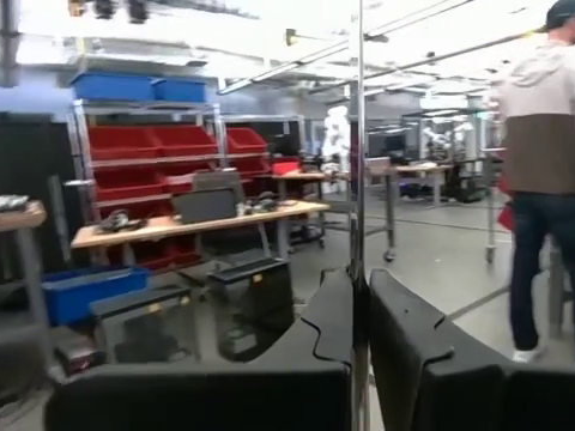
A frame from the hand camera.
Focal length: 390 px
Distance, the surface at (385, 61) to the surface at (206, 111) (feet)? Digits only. 9.6
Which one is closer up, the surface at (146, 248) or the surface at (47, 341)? surface at (47, 341)
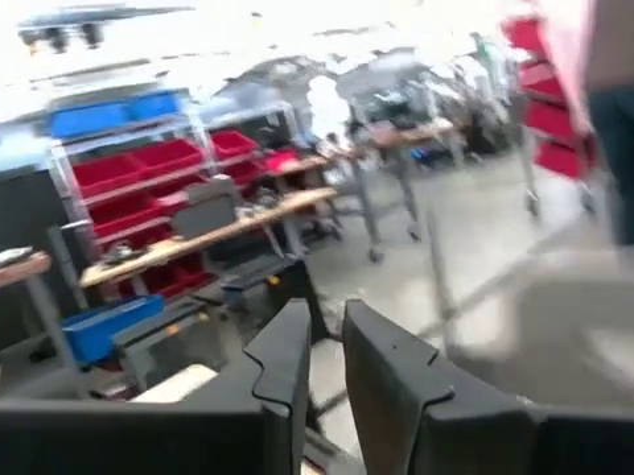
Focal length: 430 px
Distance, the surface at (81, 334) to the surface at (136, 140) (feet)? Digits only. 6.6
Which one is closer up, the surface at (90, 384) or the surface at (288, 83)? surface at (90, 384)
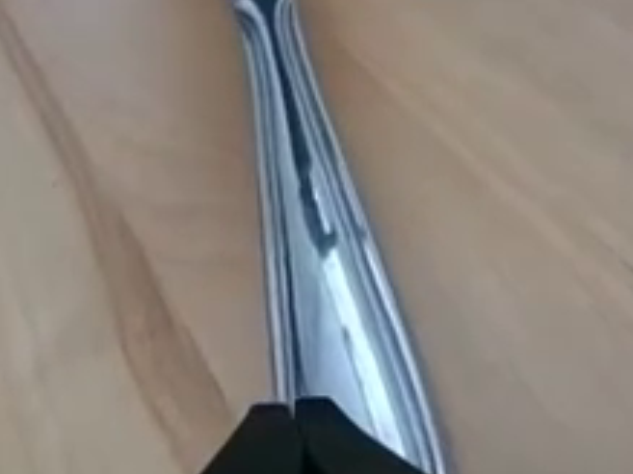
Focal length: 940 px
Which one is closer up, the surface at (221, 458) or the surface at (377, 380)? surface at (221, 458)
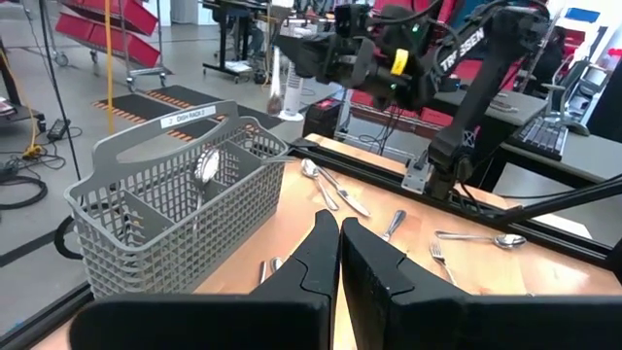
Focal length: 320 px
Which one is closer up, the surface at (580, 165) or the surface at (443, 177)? surface at (443, 177)
